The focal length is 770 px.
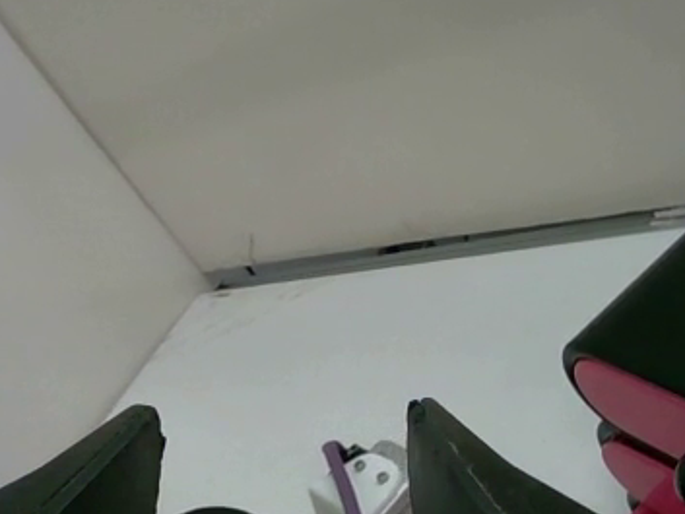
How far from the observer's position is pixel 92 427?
0.918 meters

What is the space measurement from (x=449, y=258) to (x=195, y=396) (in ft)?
1.053

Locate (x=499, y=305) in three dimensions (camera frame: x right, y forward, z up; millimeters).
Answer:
(145, 716, -46)

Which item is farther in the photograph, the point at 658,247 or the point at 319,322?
the point at 319,322

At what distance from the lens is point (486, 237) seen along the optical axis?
82.9 centimetres

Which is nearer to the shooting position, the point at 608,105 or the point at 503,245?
the point at 608,105

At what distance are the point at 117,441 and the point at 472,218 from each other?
28.89 inches

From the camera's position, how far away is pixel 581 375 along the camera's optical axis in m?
0.372

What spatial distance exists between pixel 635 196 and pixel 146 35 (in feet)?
1.730

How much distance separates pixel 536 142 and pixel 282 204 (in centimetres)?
32.2

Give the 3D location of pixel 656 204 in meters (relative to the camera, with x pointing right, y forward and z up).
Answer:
(0.290, 0.726, 0.048)

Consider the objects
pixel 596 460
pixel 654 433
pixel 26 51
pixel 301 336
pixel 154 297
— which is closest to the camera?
pixel 654 433

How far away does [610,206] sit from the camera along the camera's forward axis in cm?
74.8

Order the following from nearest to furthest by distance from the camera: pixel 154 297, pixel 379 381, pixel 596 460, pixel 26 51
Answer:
pixel 596 460 → pixel 379 381 → pixel 26 51 → pixel 154 297

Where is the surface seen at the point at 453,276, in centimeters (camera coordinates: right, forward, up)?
(11.2, 79.1, -2.1)

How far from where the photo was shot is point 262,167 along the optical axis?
35.41 inches

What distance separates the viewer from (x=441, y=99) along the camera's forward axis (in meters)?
0.747

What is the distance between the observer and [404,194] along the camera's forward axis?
84.3cm

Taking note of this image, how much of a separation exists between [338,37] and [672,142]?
1.036ft

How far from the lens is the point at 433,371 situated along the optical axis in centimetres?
68.5

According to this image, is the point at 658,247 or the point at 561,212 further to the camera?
the point at 561,212

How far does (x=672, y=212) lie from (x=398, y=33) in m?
0.297

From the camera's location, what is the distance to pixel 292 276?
38.42 inches
